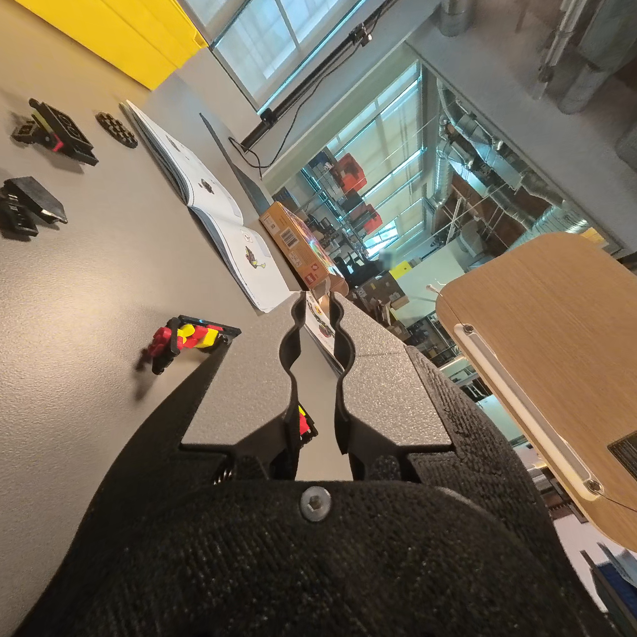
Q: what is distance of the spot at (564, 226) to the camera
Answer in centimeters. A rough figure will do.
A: 307 centimeters
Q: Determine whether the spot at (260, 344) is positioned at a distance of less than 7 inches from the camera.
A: Yes
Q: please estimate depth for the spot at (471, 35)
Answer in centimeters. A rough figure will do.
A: 253 centimeters
